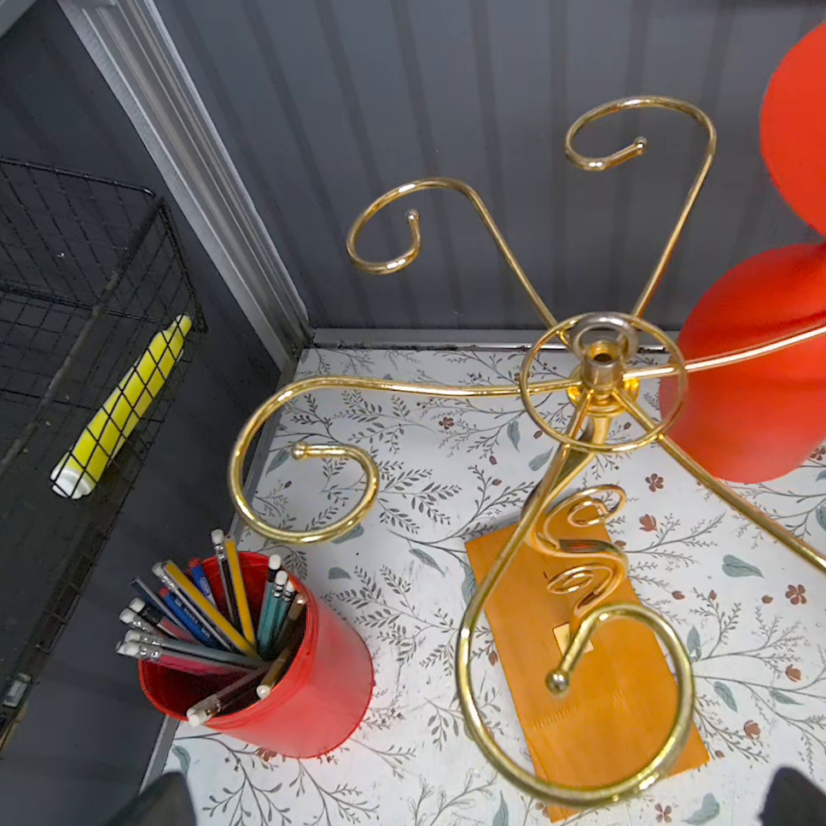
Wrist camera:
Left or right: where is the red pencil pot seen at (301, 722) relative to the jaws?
Left

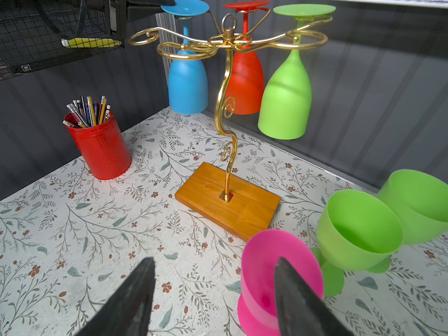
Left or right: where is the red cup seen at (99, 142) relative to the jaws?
Left

